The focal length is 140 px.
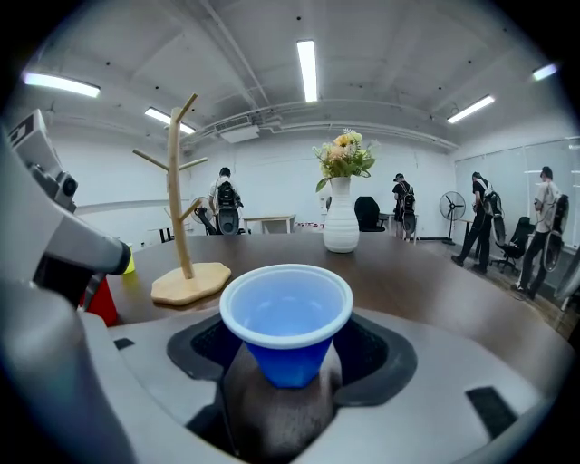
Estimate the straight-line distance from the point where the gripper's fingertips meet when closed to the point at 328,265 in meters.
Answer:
0.201

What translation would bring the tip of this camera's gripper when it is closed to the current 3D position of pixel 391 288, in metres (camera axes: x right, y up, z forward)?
(0.167, -0.029, 0.073)

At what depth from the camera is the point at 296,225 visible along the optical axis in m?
3.271

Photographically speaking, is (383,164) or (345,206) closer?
(345,206)

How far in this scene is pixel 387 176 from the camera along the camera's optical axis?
2735 mm

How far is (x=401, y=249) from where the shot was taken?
1.114 ft

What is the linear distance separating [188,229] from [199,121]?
10.216 feet

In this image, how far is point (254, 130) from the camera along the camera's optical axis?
259.1cm

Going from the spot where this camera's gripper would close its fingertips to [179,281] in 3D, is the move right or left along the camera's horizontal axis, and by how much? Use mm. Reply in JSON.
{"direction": "left", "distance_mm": 194}

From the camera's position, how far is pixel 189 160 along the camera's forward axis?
3.447 m

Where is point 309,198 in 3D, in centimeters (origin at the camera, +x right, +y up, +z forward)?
(48.0, 91.5, 320.3)

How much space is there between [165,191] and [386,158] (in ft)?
18.951

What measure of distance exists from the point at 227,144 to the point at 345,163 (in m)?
4.238

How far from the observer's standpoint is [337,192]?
0.339 meters

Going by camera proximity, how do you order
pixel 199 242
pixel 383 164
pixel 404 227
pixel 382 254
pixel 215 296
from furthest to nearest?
pixel 383 164, pixel 404 227, pixel 199 242, pixel 382 254, pixel 215 296

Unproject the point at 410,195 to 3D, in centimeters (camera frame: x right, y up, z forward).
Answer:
(235.6, 81.6, 210.3)

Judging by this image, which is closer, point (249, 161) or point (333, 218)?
point (333, 218)

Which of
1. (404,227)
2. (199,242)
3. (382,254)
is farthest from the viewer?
(404,227)

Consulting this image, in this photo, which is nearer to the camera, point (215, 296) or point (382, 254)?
point (215, 296)

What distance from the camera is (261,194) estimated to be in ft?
11.104

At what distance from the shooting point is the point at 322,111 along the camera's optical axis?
2494 millimetres

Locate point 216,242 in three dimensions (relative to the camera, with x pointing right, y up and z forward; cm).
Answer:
(-32.6, -2.4, 56.6)

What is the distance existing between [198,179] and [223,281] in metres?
4.643

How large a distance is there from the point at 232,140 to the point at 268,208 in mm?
2026

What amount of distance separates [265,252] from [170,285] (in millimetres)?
259

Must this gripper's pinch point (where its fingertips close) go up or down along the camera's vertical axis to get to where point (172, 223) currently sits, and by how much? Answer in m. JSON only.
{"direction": "up", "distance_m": 0.076}

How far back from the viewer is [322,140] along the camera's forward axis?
9.478 feet
